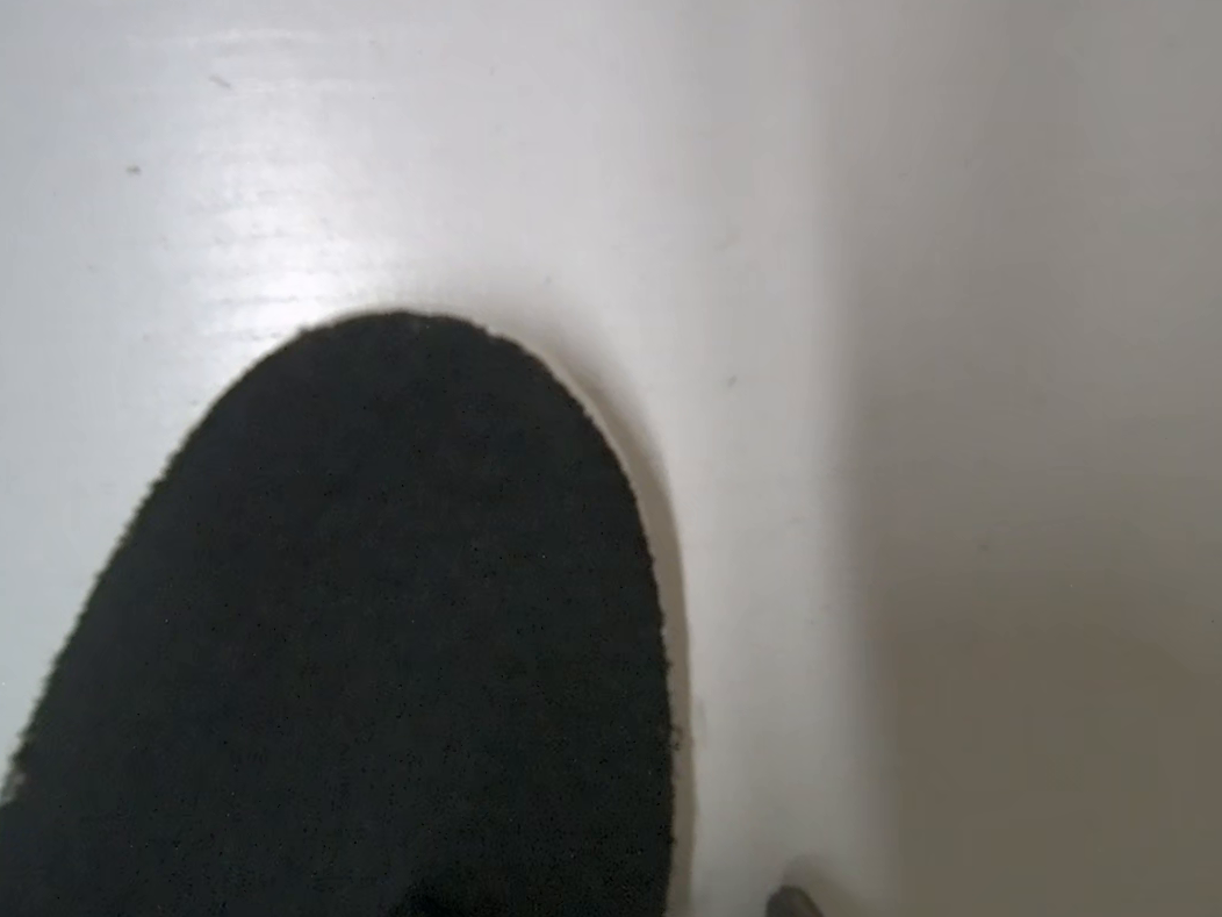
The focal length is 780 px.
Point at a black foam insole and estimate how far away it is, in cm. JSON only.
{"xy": [358, 708], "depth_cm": 8.8}
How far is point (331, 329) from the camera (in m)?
0.094
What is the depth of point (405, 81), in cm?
9.4
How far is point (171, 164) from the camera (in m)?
0.097
